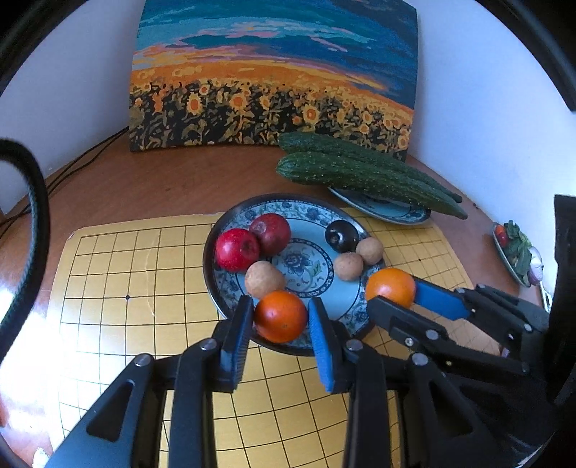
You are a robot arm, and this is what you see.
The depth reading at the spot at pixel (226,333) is 9 centimeters.
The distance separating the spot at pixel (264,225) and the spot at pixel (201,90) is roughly 24 centimeters.
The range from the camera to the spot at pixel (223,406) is 10 centimeters.
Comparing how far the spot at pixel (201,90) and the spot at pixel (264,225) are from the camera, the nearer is the spot at pixel (264,225).
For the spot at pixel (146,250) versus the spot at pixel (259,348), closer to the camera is the spot at pixel (259,348).
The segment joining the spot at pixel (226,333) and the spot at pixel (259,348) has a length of 6 centimeters.
